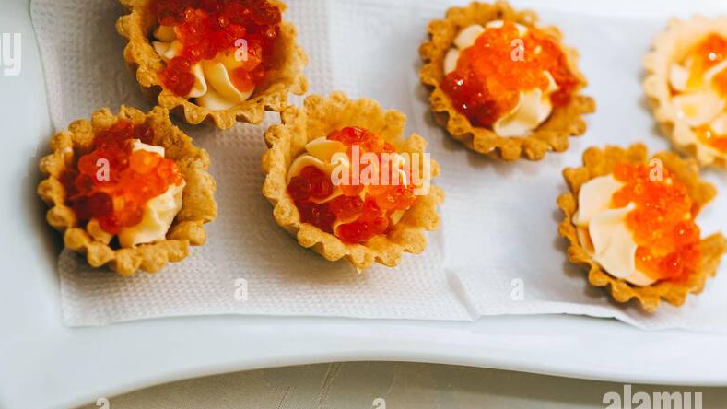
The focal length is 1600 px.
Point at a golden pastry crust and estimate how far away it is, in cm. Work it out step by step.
Position in the image: (153, 63)
Opposite edges: (120, 17), (301, 94)
Size in the image = √((301 − 120)² + (94 − 17)²) = 197 px
Real size ≈ 5.2 cm
Distance from the camera = focal length × real size / size in the image = 1600 × 5.2 / 197 = 42.2 cm
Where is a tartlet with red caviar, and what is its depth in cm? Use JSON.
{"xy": [212, 45], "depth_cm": 42.2}
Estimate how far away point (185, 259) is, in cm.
40.6
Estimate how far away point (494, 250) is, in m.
0.441
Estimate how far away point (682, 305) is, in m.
0.444
